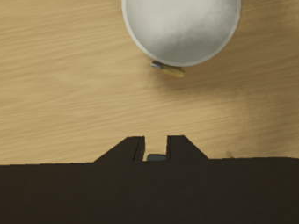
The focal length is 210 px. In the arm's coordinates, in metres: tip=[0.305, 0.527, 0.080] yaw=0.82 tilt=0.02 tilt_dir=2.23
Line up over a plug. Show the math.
Plug: at (169, 69)
Where the gripper would land: (165, 88)
Error right in the image ~ 0.006 m
Error up in the image ~ 0.020 m
Image right, in the arm's axes = (cos(yaw), sin(yaw)) = (cos(0.82), sin(0.82)) = (0.682, 0.731)
Image up, in the arm's axes = (-sin(yaw), cos(yaw)) = (-0.731, 0.682)
Move = error right * image right + error up * image up = 0.006 * (0.682, 0.731) + 0.020 * (-0.731, 0.682) = (-0.011, 0.018) m
Goal = tip + move = (0.305, 0.527) + (-0.011, 0.018) = (0.294, 0.545) m
Length of the move = sqrt((-0.011)**2 + 0.018**2) = 0.021 m
Lined up to begin with (within 0.02 m)? 0.021 >= 0.02, so no
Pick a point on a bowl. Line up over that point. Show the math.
Bowl: at (181, 2)
Where the gripper would land: (165, 88)
Error right in the image ~ 0.018 m
Error up in the image ~ 0.079 m
Image right, in the arm's axes = (cos(yaw), sin(yaw)) = (cos(0.82), sin(0.82)) = (0.682, 0.731)
Image up, in the arm's axes = (-sin(yaw), cos(yaw)) = (-0.731, 0.682)
Move = error right * image right + error up * image up = 0.018 * (0.682, 0.731) + 0.079 * (-0.731, 0.682) = (-0.045, 0.067) m
Goal = tip + move = (0.305, 0.527) + (-0.045, 0.067) = (0.260, 0.594) m
Length of the move = sqrt((-0.045)**2 + 0.067**2) = 0.081 m
Lined up to begin with (within 0.02 m)? 0.081 >= 0.02, so no
